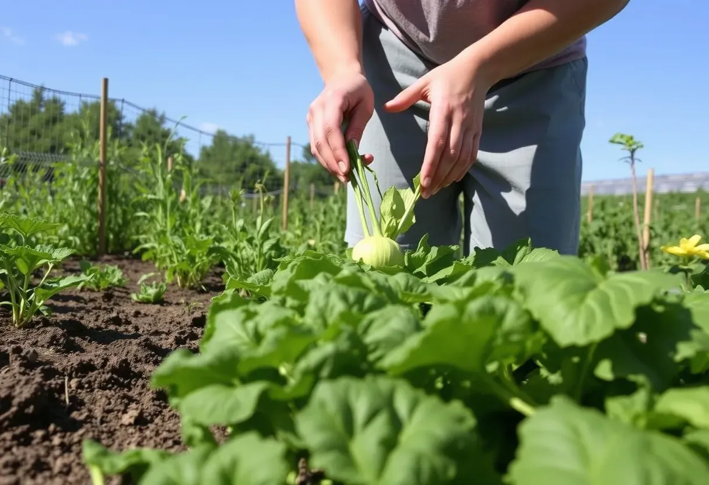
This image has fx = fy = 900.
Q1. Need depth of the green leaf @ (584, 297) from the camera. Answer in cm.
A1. approx. 98.9 cm

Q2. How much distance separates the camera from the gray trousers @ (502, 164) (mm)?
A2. approx. 1674 mm

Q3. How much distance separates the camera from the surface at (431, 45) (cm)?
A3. approx. 164.2 cm

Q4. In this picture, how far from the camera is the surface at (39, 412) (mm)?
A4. approx. 1196 mm

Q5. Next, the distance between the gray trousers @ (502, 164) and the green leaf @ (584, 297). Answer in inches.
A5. approx. 28.2 in

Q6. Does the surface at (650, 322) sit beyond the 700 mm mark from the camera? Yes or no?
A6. yes

